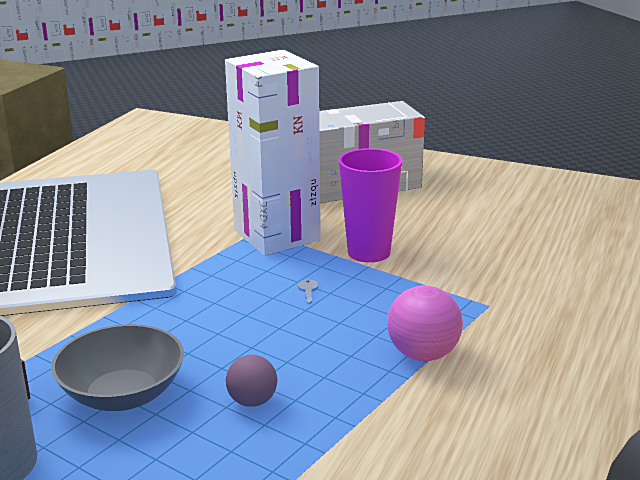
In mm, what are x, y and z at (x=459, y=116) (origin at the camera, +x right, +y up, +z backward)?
(480, 425, -3307)

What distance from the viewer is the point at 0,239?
105.7cm

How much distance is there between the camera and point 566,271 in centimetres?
100.5

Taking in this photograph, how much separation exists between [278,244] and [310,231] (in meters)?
0.041

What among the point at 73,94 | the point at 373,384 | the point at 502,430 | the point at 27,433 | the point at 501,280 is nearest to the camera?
the point at 27,433

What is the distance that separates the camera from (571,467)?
0.727 meters

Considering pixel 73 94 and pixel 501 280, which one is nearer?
pixel 501 280

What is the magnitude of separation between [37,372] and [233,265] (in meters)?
0.253

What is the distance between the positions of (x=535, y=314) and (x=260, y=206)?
0.306 metres

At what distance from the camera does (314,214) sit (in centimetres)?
105.5

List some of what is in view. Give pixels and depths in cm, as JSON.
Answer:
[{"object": "cup", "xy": [369, 201], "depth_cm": 98.8}, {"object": "laptop", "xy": [83, 242], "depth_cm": 104.9}]

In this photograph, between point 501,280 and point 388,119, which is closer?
point 501,280

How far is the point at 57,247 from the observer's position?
1.036 meters

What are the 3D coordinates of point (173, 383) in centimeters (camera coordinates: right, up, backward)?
(-12.6, -12.4, -83.0)

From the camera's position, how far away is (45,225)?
1086 mm

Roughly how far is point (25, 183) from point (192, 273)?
0.319 metres

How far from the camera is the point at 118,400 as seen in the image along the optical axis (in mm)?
759

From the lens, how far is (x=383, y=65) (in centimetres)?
387.1
